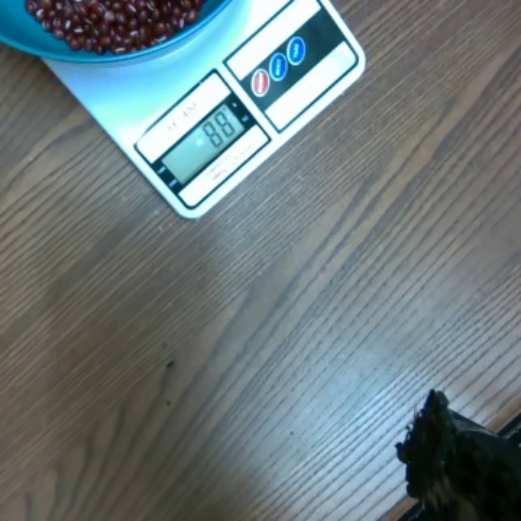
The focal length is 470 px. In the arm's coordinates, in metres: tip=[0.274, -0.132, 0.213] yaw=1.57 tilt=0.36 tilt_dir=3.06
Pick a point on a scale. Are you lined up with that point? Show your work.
Scale: pixel (201, 106)
Spot straight below the gripper: (185, 279)
Gap right in the picture ≈ 0.008 m
Gap up in the picture ≈ 0.108 m
Picture right, in the arm's axes = (cos(yaw), sin(yaw)) = (cos(1.57), sin(1.57)) = (0.001, 1.000)
Picture up, in the arm's axes = (-sin(yaw), cos(yaw)) = (-1.000, 0.001)
Move = gap right × picture right + gap up × picture up = 0.008 × (0.001, 1.000) + 0.108 × (-1.000, 0.001) = (-0.108, 0.008) m
New position = tip + move = (0.274, -0.132) + (-0.108, 0.008) = (0.166, -0.124) m
Length of the move = √((-0.108)² + 0.008²) = 0.108 m
Lined up (within 0.02 m)? 0.108 ≥ 0.02, so no
